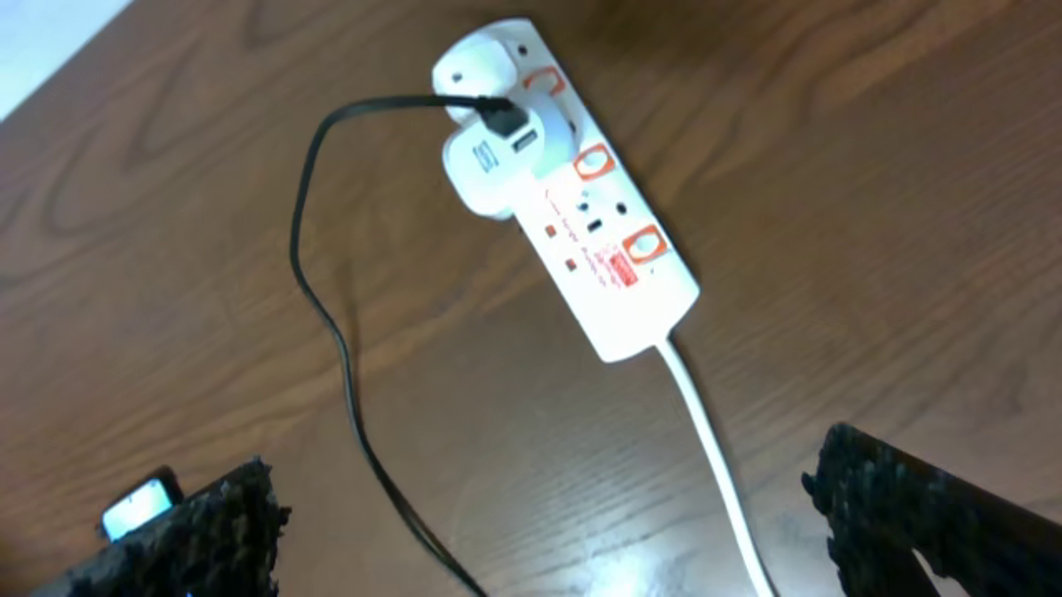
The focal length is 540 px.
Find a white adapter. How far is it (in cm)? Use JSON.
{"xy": [543, 174], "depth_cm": 27.9}
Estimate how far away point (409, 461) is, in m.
0.36
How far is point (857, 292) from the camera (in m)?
0.28
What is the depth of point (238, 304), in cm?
39.0
